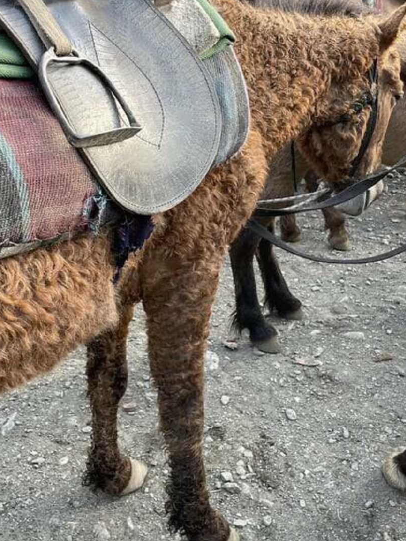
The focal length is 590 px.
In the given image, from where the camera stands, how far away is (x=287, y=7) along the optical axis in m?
2.25

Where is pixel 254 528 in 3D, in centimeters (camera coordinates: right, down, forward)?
(23, 116, 275)

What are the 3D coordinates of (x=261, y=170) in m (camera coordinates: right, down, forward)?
(0.19, -0.33, 1.94)

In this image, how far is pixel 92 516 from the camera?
274 cm

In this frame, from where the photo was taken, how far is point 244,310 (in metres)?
3.85

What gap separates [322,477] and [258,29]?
2.13 metres

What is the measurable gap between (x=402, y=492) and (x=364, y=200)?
4.84ft

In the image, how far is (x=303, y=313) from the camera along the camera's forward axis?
13.9 ft

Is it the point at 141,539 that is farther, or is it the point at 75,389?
the point at 75,389

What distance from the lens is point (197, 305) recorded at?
81.3 inches

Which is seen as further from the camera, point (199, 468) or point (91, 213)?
point (199, 468)

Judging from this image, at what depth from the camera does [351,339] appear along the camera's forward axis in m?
3.97

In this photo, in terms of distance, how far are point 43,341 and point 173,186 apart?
20.5 inches

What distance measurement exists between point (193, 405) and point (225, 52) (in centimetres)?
131

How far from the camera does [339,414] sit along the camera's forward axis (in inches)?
133

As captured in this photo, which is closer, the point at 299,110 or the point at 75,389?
the point at 299,110

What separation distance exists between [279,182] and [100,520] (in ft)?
6.50

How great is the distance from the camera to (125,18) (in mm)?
1657

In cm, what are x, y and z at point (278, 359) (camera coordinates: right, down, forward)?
(48, 55, 378)

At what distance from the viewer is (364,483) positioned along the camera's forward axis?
2962 mm

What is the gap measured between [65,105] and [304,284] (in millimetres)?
3413

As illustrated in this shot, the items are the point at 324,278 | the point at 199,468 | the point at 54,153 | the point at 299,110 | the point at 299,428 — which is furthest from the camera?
the point at 324,278

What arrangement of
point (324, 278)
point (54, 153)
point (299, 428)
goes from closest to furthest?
point (54, 153)
point (299, 428)
point (324, 278)
